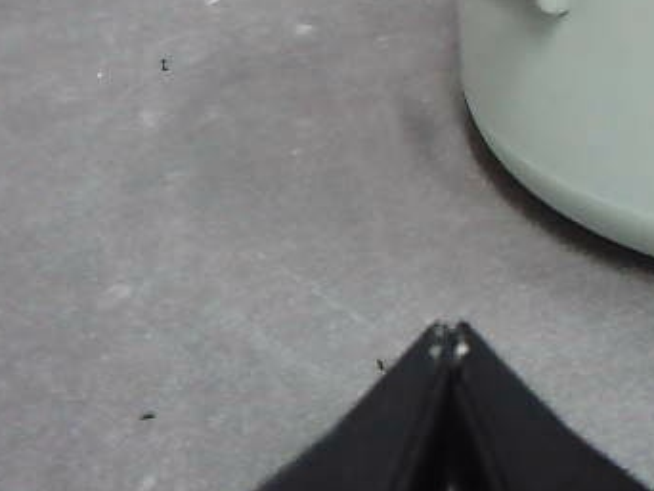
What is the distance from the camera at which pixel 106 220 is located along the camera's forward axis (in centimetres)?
37.1

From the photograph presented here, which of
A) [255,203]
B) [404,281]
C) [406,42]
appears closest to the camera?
[404,281]

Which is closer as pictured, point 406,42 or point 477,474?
point 477,474

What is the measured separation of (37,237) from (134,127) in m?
0.083

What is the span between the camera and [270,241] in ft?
1.116

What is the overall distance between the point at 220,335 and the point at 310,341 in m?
0.032

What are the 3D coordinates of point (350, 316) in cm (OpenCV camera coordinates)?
(0.8, 2.4, 30.1)

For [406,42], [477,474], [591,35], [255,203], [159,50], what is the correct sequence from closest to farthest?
[477,474]
[591,35]
[255,203]
[406,42]
[159,50]

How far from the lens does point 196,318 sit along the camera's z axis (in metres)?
0.315

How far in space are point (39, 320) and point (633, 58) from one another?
0.734 feet

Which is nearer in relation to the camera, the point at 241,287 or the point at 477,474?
the point at 477,474

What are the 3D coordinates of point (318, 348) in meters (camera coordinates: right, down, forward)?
(-0.002, 0.034, 0.292)

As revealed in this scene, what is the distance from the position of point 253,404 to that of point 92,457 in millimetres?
48

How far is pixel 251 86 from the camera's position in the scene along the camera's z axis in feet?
1.450

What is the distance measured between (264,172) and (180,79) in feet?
0.362

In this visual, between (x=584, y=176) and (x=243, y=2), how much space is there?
1.051ft

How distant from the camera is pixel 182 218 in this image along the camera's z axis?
14.29 inches

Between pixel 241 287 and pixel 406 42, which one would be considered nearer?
pixel 241 287

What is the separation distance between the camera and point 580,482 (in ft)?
0.276

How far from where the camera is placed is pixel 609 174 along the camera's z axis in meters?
0.257

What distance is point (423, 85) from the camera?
1.362 ft

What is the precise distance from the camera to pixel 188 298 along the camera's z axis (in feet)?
1.062

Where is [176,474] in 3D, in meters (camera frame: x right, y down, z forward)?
(-0.042, 0.065, 0.264)
